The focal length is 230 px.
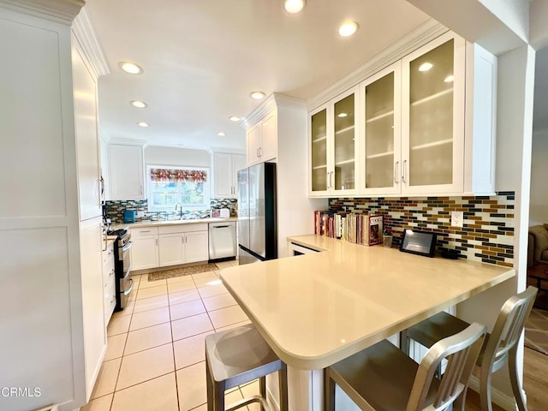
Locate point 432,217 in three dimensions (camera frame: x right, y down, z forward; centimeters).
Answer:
(124, 10, 175)

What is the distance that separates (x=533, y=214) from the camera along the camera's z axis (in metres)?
3.97

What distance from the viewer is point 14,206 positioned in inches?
44.0

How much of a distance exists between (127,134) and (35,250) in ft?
10.3

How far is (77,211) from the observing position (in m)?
1.24

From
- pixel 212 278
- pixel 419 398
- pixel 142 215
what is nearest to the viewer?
pixel 419 398

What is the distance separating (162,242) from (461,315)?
160 inches

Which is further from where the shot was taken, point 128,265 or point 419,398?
point 128,265

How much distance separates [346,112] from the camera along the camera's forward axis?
6.89 feet

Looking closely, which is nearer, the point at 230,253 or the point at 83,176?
the point at 83,176

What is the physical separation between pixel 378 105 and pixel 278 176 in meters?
1.13

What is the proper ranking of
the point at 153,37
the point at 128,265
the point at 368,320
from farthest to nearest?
1. the point at 128,265
2. the point at 153,37
3. the point at 368,320

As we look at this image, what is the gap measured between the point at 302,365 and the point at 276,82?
2.16 metres

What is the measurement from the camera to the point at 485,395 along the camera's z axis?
3.36 feet

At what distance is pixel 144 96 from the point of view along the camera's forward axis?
234 cm

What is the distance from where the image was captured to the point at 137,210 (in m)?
4.38

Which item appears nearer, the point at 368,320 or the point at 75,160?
the point at 368,320

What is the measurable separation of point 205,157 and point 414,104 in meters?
4.23

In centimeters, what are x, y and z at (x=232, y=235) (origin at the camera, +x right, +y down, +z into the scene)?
(-85, 60, 459)

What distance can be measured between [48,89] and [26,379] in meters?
1.51

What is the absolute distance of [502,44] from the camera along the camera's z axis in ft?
4.02

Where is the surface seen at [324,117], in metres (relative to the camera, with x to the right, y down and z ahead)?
(0.53, -0.92, 2.37)

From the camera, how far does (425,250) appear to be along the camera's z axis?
1.65 m
